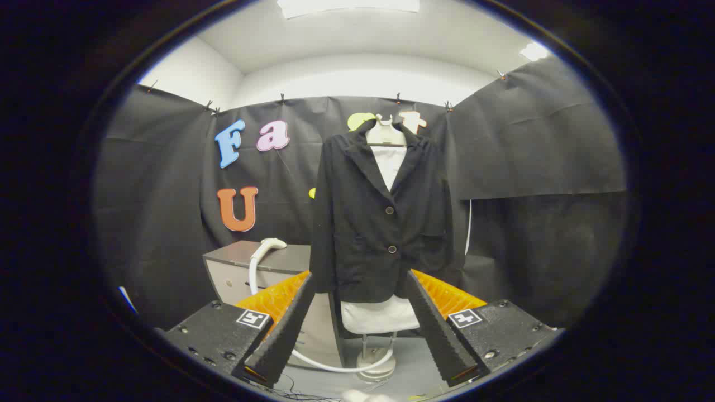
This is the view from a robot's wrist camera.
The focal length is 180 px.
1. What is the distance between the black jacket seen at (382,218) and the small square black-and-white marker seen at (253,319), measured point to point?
0.453 m
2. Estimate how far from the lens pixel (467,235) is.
1.012 m
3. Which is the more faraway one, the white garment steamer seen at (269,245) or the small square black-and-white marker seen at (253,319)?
The white garment steamer
